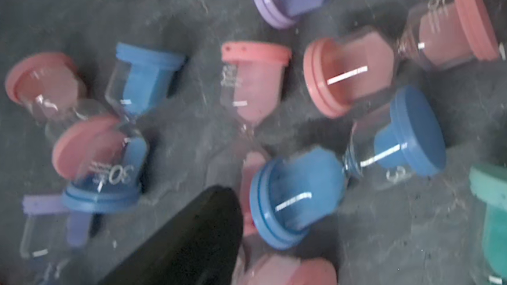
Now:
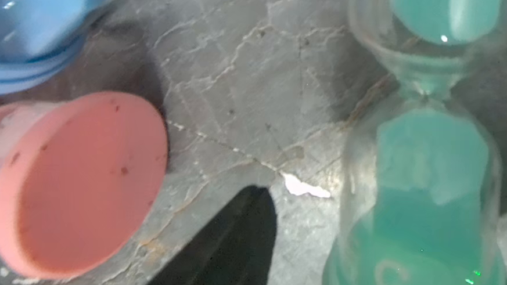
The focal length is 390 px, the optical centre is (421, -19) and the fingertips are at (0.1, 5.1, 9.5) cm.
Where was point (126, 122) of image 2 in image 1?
[326, 280]
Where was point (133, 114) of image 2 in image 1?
[329, 276]
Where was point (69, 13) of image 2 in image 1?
[322, 211]
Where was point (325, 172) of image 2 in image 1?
out of view
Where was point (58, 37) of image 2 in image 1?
[310, 223]
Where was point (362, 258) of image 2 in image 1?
out of view
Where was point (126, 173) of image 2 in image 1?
out of view
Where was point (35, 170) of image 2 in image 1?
out of view
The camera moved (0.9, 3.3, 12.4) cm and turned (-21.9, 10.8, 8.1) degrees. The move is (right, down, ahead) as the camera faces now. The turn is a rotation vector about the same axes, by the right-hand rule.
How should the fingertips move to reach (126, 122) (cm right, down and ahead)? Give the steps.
In image 1: (326, 280)
Lens distortion: small
Corrected for the turn = (326, 280) rotated by (21.9, -10.8, -8.1) degrees = (298, 111)
Shift in x = 298 - 126 = 172 px
Pixels from centre = 298 - 421 = -123 px
Depth = (focal length · move right - pixels from centre · move ahead) / shift = (390 · 0.9 - (-123) · 12.4) / 172 = (351 - (-1525.2)) / 172 = 1876.2 / 172 = 10.9 cm
Right of the camera ≈ -8.2 cm
Down from the camera ≈ 3.7 cm
Offset = (right, down, depth) - fingertips = (-8.2, 3.7, 10.9) - (0.1, 5.1, 9.5) = (-8.3, -1.4, 1.4) cm
Between the fingers? no
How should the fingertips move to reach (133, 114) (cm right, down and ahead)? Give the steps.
In image 1: (329, 276)
Lens distortion: small
Corrected for the turn = (329, 276) rotated by (21.9, -10.8, -8.1) degrees = (300, 108)
Shift in x = 300 - 133 = 167 px
Pixels from centre = 300 - 421 = -121 px
Depth = (focal length · move right - pixels from centre · move ahead) / shift = (390 · 0.9 - (-121) · 12.4) / 167 = (351 - (-1500.4)) / 167 = 1851.4 / 167 = 11.1 cm
Right of the camera ≈ -8.2 cm
Down from the camera ≈ 3.5 cm
Offset = (right, down, depth) - fingertips = (-8.2, 3.5, 11.1) - (0.1, 5.1, 9.5) = (-8.3, -1.6, 1.6) cm
Between the fingers? no
